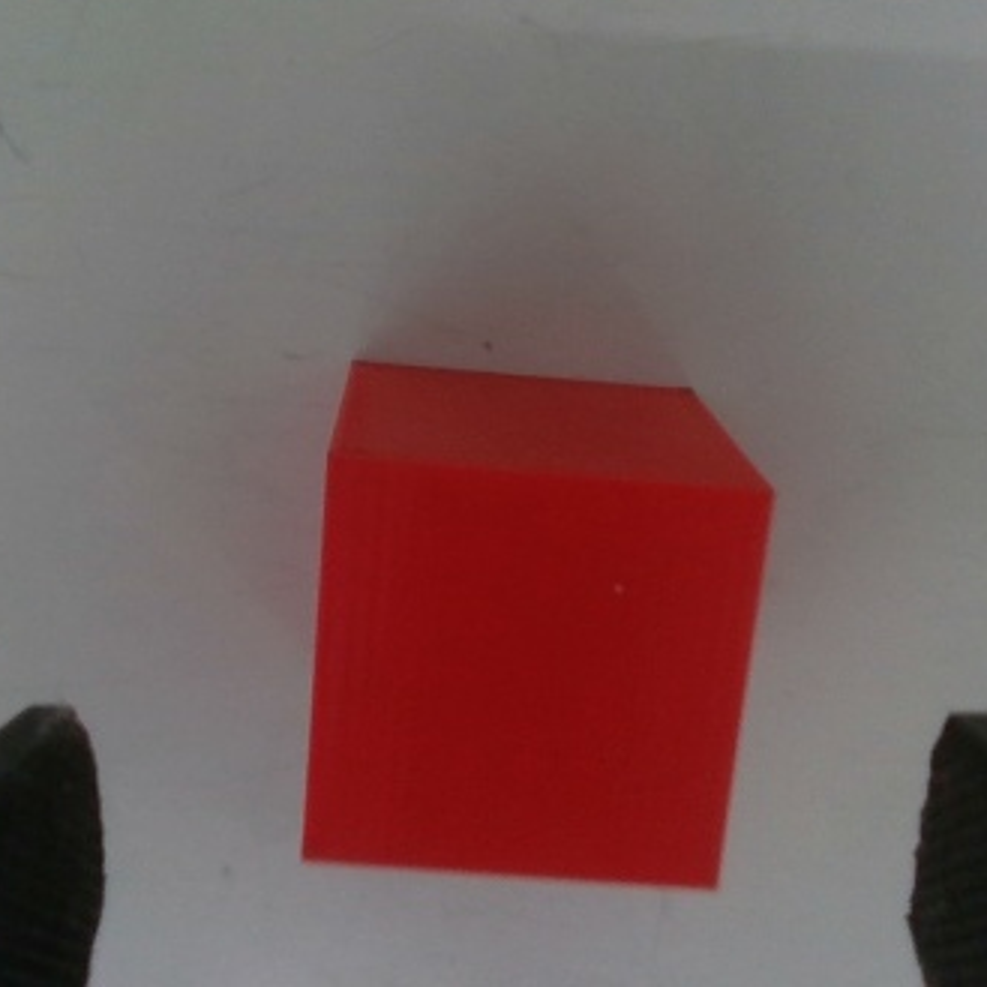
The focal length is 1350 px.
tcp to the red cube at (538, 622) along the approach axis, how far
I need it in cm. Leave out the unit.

3.1

